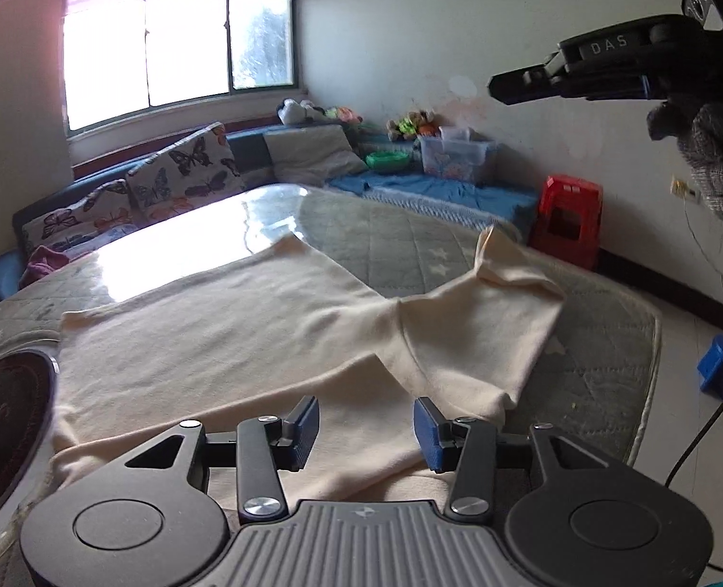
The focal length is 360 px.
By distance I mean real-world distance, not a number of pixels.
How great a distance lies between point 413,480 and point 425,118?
228.6 cm

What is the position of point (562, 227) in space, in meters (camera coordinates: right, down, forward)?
(1.004, -0.350, 1.565)

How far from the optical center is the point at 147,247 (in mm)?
455

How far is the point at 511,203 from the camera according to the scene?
1548 mm

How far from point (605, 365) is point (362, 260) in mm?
253

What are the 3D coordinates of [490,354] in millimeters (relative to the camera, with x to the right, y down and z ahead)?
(88, 41, 230)

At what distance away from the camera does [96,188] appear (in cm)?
136.2

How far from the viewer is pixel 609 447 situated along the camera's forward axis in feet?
0.506

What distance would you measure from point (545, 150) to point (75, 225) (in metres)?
2.430

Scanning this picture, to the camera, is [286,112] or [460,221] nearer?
[460,221]

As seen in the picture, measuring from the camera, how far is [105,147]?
180.9 cm

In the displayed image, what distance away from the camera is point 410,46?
1.937m

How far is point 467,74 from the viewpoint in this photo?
1.783 meters

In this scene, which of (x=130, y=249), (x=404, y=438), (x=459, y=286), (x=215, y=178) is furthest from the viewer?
(x=215, y=178)

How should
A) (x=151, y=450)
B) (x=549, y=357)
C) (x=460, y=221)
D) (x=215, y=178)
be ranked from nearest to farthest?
(x=151, y=450)
(x=549, y=357)
(x=460, y=221)
(x=215, y=178)

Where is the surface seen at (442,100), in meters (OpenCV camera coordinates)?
(0.507, -1.238, 1.986)

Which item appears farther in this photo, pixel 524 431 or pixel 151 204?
pixel 151 204

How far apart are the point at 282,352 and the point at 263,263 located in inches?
6.10

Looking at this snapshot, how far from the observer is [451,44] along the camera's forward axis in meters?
1.747

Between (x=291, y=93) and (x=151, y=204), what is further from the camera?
(x=291, y=93)

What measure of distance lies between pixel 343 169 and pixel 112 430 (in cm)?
209.8

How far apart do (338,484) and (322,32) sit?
3.175m

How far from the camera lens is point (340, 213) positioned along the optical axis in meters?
0.507
